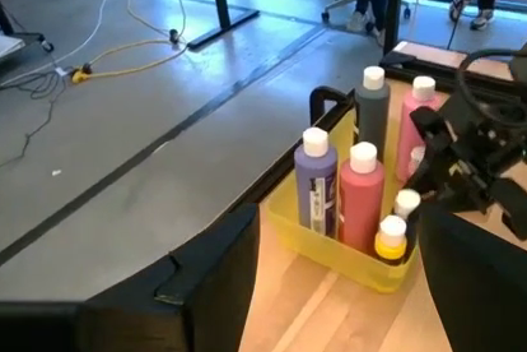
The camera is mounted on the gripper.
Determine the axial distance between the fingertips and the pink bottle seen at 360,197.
about 30.0 centimeters
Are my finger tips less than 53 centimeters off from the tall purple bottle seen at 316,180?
yes
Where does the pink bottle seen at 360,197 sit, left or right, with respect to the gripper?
right
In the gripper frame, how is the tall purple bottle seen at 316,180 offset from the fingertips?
right 0.6 centimeters, then down 13.3 centimeters, then forward 32.6 centimeters
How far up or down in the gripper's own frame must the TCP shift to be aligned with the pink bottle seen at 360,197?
down 14.1 centimeters
